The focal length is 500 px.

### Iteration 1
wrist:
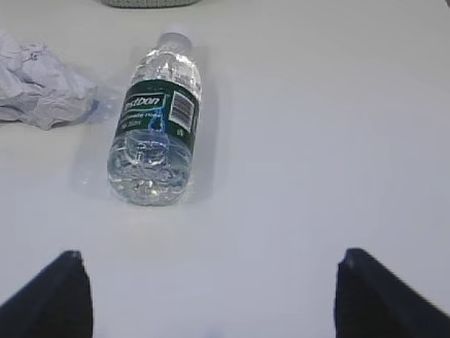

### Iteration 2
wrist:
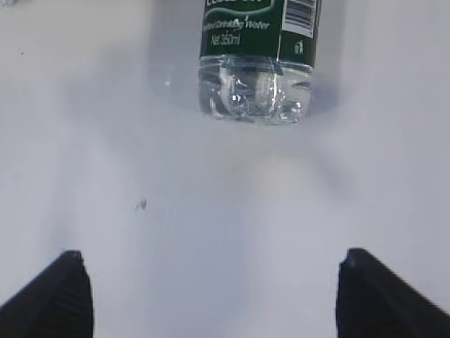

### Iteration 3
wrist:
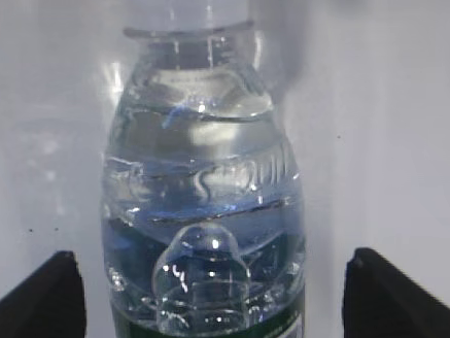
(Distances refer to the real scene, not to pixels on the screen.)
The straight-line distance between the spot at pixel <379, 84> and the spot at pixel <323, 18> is 29mm.
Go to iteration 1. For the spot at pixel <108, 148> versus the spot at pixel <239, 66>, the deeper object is the spot at pixel <239, 66>.
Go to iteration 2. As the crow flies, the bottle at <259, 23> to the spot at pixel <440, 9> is 118mm.
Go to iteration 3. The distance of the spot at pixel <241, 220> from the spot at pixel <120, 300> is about 44mm.
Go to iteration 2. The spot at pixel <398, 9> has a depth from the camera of 293mm.
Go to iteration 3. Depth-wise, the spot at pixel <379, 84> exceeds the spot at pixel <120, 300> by 26mm.
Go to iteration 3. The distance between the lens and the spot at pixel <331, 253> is 197mm.
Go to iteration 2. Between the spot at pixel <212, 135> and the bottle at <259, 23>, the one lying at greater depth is the spot at pixel <212, 135>.
